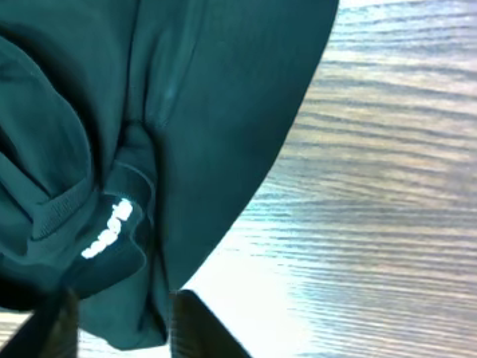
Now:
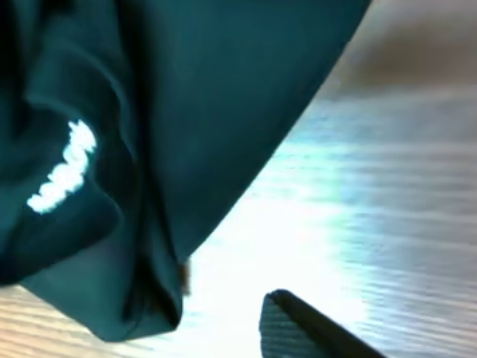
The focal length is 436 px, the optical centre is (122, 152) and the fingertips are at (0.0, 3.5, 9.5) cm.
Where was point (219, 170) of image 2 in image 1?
[200, 236]
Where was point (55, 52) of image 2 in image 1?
[120, 168]
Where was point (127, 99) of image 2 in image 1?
[154, 192]
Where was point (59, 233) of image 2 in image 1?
[99, 273]
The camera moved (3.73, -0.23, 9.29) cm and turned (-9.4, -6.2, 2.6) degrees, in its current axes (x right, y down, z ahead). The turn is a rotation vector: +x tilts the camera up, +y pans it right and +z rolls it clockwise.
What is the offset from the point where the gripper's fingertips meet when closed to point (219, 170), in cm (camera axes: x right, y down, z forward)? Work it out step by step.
In image 1: (200, 236)
Lens distortion: small
With the camera's turn undone = (200, 236) rotated by (9.4, 6.2, -2.6) degrees = (250, 160)
Shift in x = 250 − 219 = 31 px
Pixels from centre = 250 − 122 = 128 px
Depth = (focal length × move right − pixels from centre × move ahead) ÷ shift = (436 × 3.73 − 128 × 9.29) ÷ 31 = (1626.28 − 1189.12) ÷ 31 = 437.16 ÷ 31 = 14.1 cm
Right of the camera = (x − centre x) × depth ÷ focal length = (219 − 122) × 14.1 ÷ 436 = 3.1 cm
Down from the camera = (y − centre y) × depth ÷ focal length = (170 − 152) × 14.1 ÷ 436 = 0.6 cm
From the fingertips = (right, down, depth) − fingertips = (3.1, 0.6, 14.1) − (0.0, 3.5, 9.5) = (3.1, -2.9, 4.6) cm
Between the fingers? no
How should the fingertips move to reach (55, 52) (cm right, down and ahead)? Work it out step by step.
In image 1: (120, 168)
Lens distortion: small
With the camera's turn undone = (120, 168) rotated by (9.4, 6.2, -2.6) degrees = (167, 95)
Shift in x = 167 − 55 = 112 px
Pixels from centre = 167 − 122 = 45 px
Depth = (focal length × move right − pixels from centre × move ahead) ÷ shift = (436 × 3.73 − 45 × 9.29) ÷ 112 = (1626.28 − 418.05) ÷ 112 = 1208.23 ÷ 112 = 10.8 cm
Right of the camera = (x − centre x) × depth ÷ focal length = (55 − 122) × 10.8 ÷ 436 = -1.7 cm
Down from the camera = (y − centre y) × depth ÷ focal length = (52 − 152) × 10.8 ÷ 436 = -2.5 cm
From the fingertips = (right, down, depth) − fingertips = (-1.7, -2.5, 10.8) − (0.0, 3.5, 9.5) = (-1.7, -6.0, 1.3) cm
Between the fingers? no
